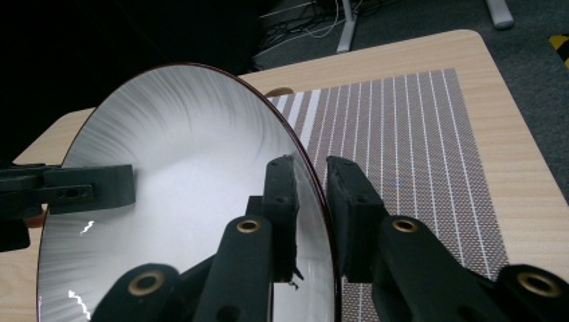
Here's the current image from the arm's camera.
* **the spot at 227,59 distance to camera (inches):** 72.4
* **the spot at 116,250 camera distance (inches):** 6.5
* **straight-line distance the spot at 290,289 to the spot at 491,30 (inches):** 67.3
